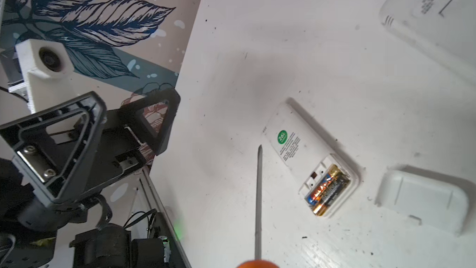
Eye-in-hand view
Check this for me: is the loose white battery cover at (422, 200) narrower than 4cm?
yes
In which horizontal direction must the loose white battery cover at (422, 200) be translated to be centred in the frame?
left
